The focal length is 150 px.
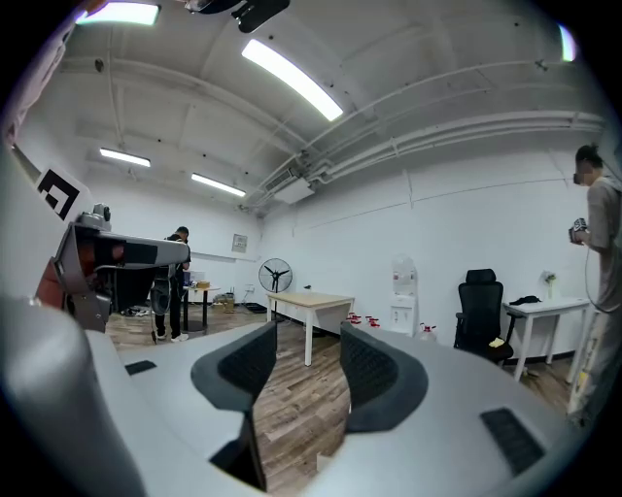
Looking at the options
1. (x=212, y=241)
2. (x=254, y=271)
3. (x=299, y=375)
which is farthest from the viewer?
(x=254, y=271)

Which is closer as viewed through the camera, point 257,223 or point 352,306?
point 352,306

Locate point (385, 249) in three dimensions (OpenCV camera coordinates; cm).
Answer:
(106.5, -2.0, 195.3)

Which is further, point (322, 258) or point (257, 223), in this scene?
point (257, 223)

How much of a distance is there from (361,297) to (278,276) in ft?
5.961

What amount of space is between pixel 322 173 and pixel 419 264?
2.133m

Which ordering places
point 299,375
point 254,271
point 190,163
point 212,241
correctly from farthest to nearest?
point 254,271 > point 212,241 > point 190,163 > point 299,375

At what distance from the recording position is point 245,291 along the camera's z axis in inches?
163.38

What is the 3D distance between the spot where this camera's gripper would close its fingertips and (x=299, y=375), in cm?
163.8

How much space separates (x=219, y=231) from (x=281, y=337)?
3.324 meters

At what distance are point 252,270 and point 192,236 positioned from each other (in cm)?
197.3

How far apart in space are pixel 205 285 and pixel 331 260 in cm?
214.6

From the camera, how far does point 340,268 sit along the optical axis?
7.975 feet

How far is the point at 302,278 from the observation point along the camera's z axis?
3.027 meters

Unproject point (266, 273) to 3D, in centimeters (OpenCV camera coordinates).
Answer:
(-96.1, 48.4, 315.0)

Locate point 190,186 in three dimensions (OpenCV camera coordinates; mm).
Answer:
(-3229, -1752, 3142)

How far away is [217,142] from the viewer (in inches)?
84.73

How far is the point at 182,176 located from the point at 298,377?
4.672 metres

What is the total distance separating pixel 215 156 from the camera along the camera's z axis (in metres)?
2.497

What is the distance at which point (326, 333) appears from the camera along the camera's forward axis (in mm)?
2390

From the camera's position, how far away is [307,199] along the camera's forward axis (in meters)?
3.397

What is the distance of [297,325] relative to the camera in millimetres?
2817

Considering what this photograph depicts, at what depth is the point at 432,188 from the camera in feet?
5.142

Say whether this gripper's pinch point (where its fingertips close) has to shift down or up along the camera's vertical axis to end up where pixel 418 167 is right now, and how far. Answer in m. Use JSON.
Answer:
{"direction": "up", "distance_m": 1.314}

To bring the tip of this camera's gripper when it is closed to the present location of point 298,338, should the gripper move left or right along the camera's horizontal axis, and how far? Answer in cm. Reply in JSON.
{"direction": "left", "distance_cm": 18.1}

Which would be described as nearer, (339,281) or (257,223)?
(339,281)

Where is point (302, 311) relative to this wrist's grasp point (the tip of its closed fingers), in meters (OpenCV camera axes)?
(-0.148, 1.167, 2.763)
